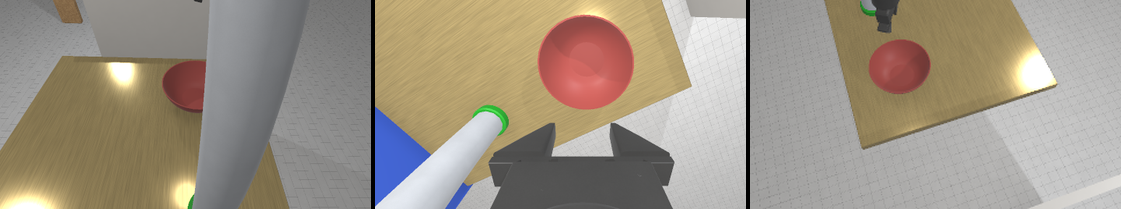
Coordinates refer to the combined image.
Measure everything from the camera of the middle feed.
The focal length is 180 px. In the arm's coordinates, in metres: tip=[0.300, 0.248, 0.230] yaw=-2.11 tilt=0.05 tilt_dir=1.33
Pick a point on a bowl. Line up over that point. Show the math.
Bowl: pixel (586, 61)
Going straight down, the gripper lands at: (589, 57)
Offset right in the picture ~ -0.007 m
Offset up in the picture ~ -0.009 m
Picture right, in the arm's axes = (cos(yaw), sin(yaw)) = (cos(-2.11), sin(-2.11)) = (-0.513, -0.858)
Picture up, in the arm's axes = (-sin(yaw), cos(yaw)) = (0.858, -0.513)
Move = offset right * picture right + offset up * picture up = -0.007 * (-0.513, -0.858) + (-0.009) * (0.858, -0.513) = (-0.004, 0.011) m
New position = tip + move = (0.300, 0.248) + (-0.004, 0.011) = (0.296, 0.259) m
Distance to move = sqrt((-0.004)**2 + 0.011**2) = 0.012 m
Lined up before the move (within 0.02 m)? 0.012 < 0.02, so yes
